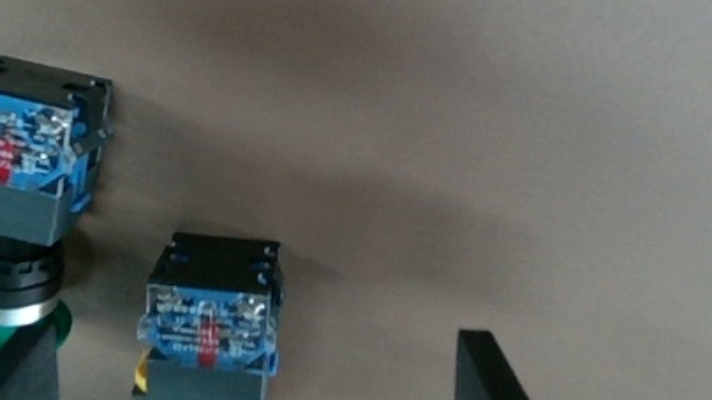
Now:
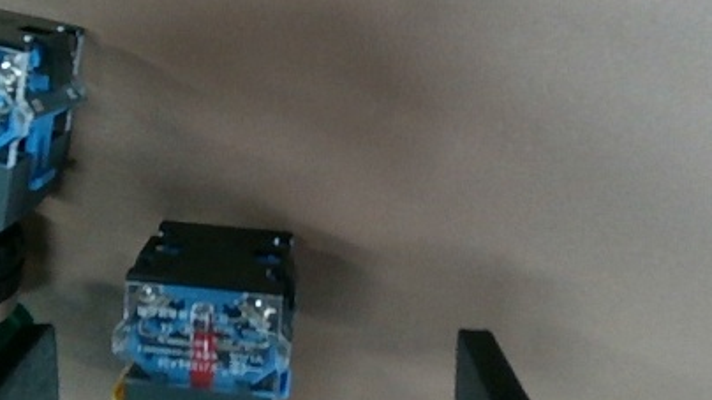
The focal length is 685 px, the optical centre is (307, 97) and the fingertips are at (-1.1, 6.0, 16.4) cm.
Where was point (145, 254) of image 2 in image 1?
[161, 262]
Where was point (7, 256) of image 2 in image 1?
[53, 263]
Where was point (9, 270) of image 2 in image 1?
[54, 274]
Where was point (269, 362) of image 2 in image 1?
[260, 347]
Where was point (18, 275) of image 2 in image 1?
[61, 277]
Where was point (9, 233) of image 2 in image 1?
[56, 246]
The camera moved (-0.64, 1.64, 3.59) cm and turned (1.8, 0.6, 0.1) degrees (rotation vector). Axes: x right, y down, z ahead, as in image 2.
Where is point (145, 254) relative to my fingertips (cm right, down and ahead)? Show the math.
In image 1: (161, 262)
Lens distortion: small
Without the rotation = (161, 262) rotated by (-1.8, -0.6, -0.1) degrees = (153, 286)
Disparity in y = 286 - 254 = 32 px
Pixels from centre = 286 - 97 = 189 px
Depth = (focal length · move down - pixels from centre · move ahead) / disparity = (685 · 1.64 - 189 · 3.59) / 32 = (1123.4 - 678.51) / 32 = 444.89 / 32 = 13.9 cm
Right of the camera = (x - centre x) · depth / focal length = (145 - 307) · 13.9 / 685 = -3.3 cm
Down from the camera = (y - centre y) · depth / focal length = (254 - 97) · 13.9 / 685 = 3.2 cm
Offset = (right, down, depth) - fingertips = (-3.3, 3.2, 13.9) - (-1.1, 6.0, 16.4) = (-2.2, -2.8, -2.5) cm
Would closing now pinch that exact spot? no
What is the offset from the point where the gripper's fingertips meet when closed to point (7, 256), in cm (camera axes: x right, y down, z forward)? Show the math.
In image 1: (53, 263)
Lens distortion: small
Without the rotation = (53, 263) rotated by (-1.8, -0.6, -0.1) degrees = (43, 287)
Disparity in x = 43 - 7 = 36 px
Pixels from centre = 43 - 307 = -264 px
Depth = (focal length · move right - pixels from centre · move ahead) / disparity = (685 · (-0.64) - (-264) · 3.59) / 36 = (-438.4 - (-947.76)) / 36 = 509.36 / 36 = 14.1 cm
Right of the camera = (x - centre x) · depth / focal length = (7 - 307) · 14.1 / 685 = -6.2 cm
Down from the camera = (y - centre y) · depth / focal length = (256 - 97) · 14.1 / 685 = 3.3 cm
Offset = (right, down, depth) - fingertips = (-6.2, 3.3, 14.1) - (-1.1, 6.0, 16.4) = (-5.1, -2.7, -2.3) cm
Would closing now pinch that exact spot? no
